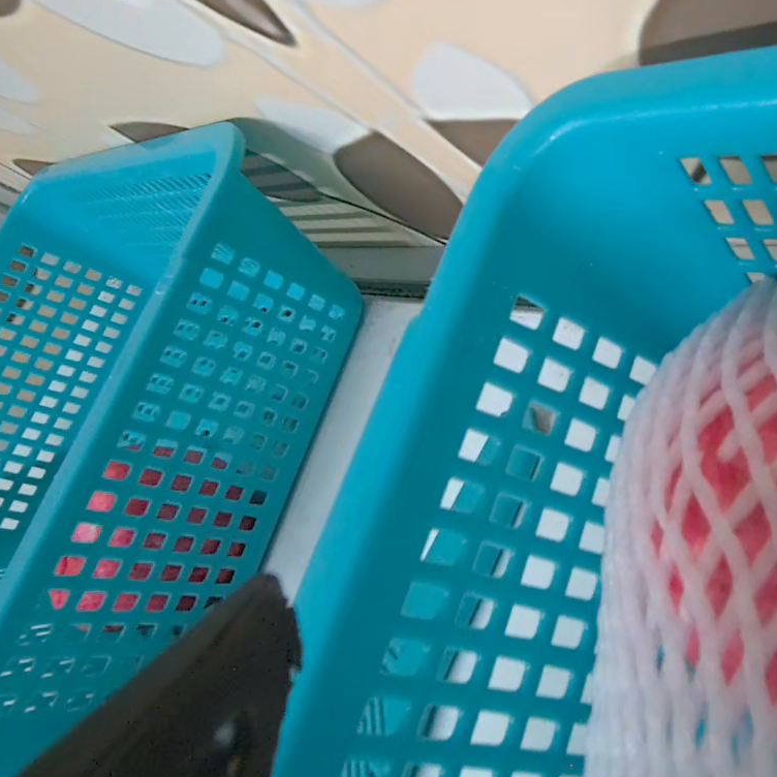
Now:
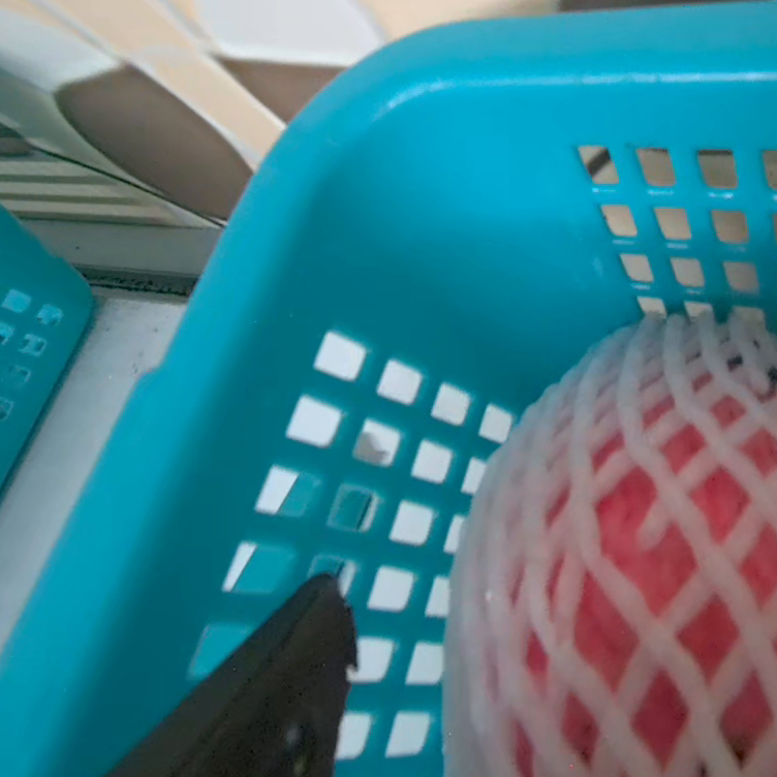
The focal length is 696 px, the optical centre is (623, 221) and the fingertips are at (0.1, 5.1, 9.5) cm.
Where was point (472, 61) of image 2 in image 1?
[602, 104]
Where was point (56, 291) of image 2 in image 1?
[340, 296]
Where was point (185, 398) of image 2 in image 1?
[428, 345]
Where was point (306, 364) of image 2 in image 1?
[504, 316]
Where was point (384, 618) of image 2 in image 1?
[563, 499]
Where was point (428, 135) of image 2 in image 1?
[578, 159]
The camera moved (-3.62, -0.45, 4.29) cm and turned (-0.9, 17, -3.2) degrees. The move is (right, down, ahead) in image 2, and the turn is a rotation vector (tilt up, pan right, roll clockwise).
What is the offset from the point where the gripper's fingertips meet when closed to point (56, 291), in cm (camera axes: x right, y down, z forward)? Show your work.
Same point in image 1: (340, 296)
Lens distortion: small, but non-square pixels can throw off triangulation
Estimated depth ≈ 24.8 cm
Right of the camera = (x - centre x) × depth / focal length = (56 - 623) × 24.8 / 696 = -20.2 cm
Down from the camera = (y - centre y) × depth / focal length = (291 - 221) × 24.8 / 696 = 2.5 cm
From the fingertips = (right, down, depth) - fingertips = (-20.2, 2.5, 24.8) - (0.1, 5.1, 9.5) = (-20.3, -2.6, 15.3) cm
Is that point where the fingertips would close? no
